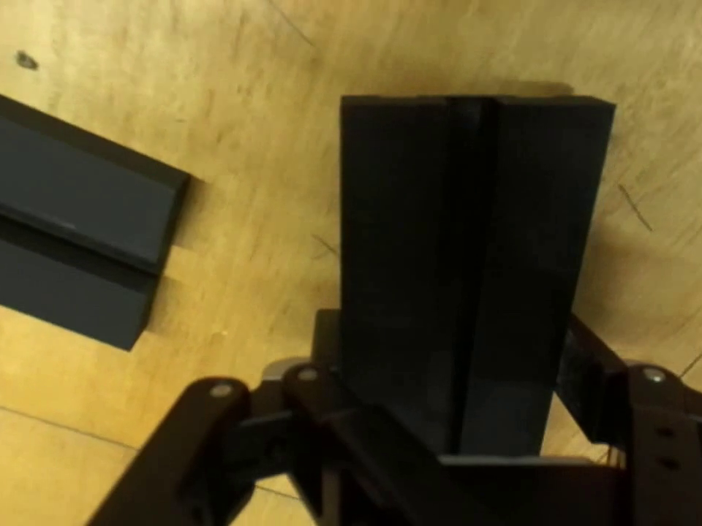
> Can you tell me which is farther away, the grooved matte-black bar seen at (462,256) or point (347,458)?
the grooved matte-black bar seen at (462,256)
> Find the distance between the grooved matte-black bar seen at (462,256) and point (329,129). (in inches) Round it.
~2 inches
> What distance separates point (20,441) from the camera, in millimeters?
~226 millimeters
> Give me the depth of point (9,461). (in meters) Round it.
~0.23 meters
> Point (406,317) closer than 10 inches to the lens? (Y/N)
Y
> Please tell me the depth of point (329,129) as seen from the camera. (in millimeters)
~152 millimeters
